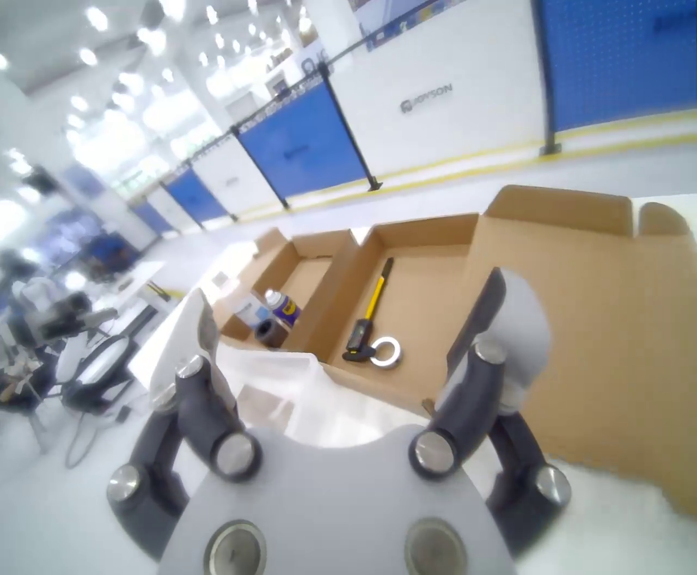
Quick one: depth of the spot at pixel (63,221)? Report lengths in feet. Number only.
13.4
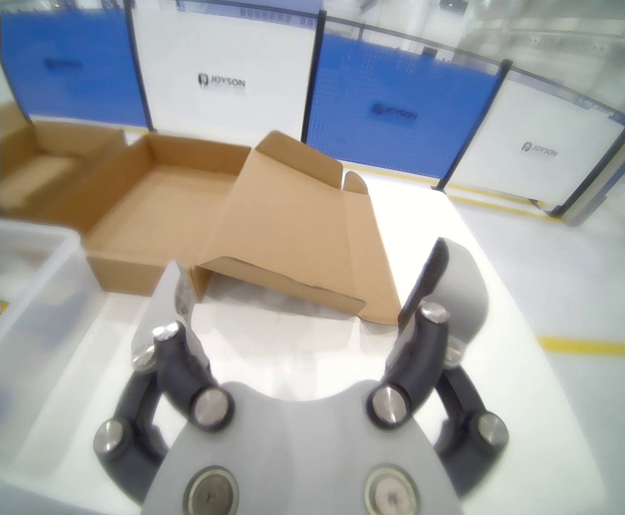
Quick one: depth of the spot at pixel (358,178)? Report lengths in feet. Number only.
1.7
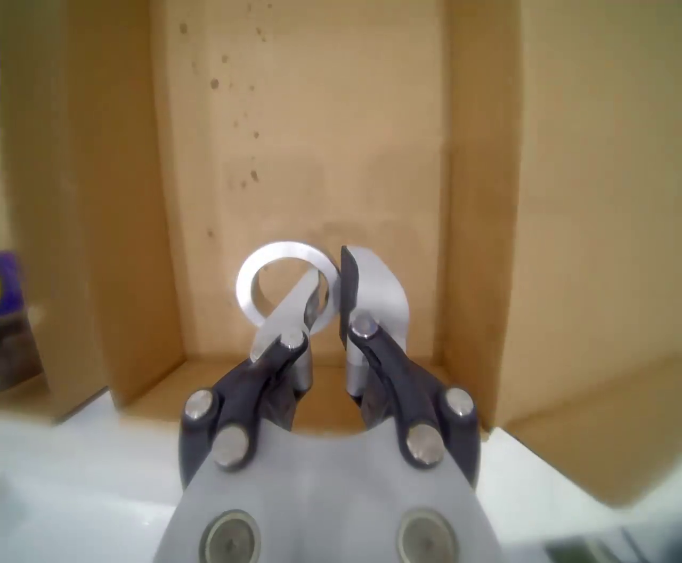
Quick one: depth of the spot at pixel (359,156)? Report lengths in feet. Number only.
0.6
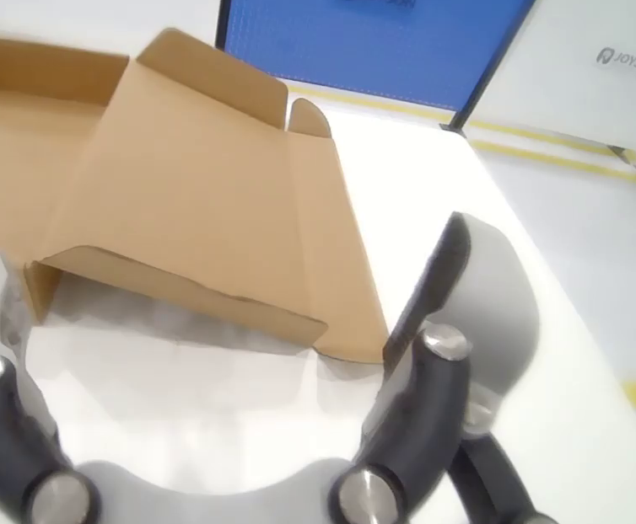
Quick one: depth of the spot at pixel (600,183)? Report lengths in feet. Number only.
9.2
